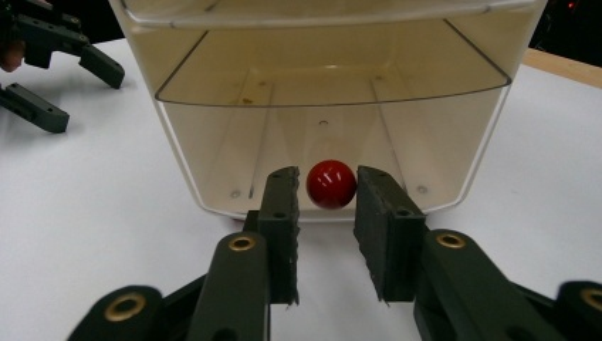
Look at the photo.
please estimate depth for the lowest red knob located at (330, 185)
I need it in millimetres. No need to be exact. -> 98
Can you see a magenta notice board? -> no
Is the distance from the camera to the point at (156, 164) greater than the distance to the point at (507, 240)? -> yes
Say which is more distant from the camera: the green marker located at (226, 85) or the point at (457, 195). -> no green marker in this image
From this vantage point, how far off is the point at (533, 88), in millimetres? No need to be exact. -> 257
